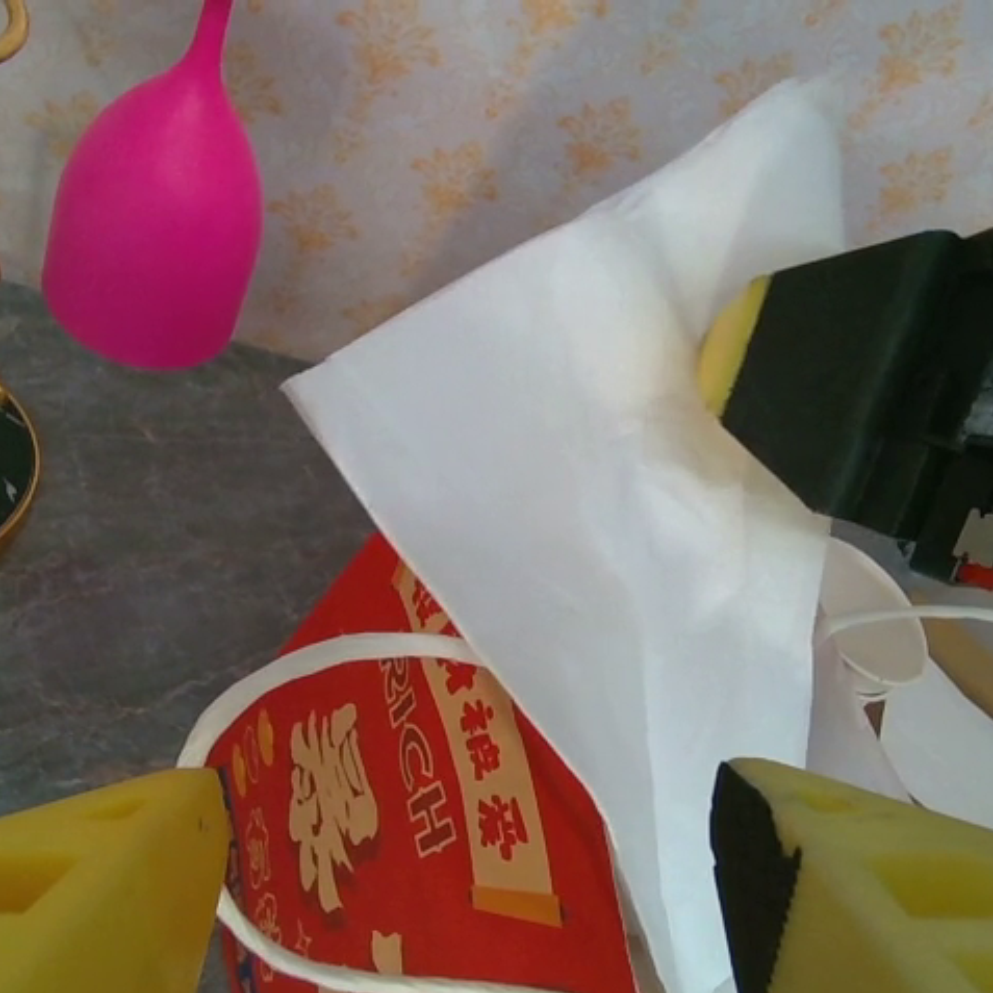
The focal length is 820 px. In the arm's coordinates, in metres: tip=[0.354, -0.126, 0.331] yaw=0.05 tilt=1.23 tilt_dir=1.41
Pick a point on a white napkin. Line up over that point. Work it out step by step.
White napkin: pixel (521, 431)
Spot straight below the gripper: (258, 949)
Offset right in the image: about 0.029 m
Offset up in the image: about 0.098 m
Image right, in the arm's axes = (cos(yaw), sin(yaw)) = (cos(0.05), sin(0.05)) = (0.999, 0.050)
Image up, in the arm's axes = (-sin(yaw), cos(yaw)) = (-0.050, 0.999)
Move = offset right * image right + offset up * image up = 0.029 * (0.999, 0.050) + 0.098 * (-0.050, 0.999) = (0.024, 0.099) m
Goal = tip + move = (0.354, -0.126) + (0.024, 0.099) = (0.378, -0.027) m
Length of the move = sqrt(0.024^2 + 0.099^2) = 0.102 m
Already lined up (within 0.02 m)? 0.102 >= 0.02, so no
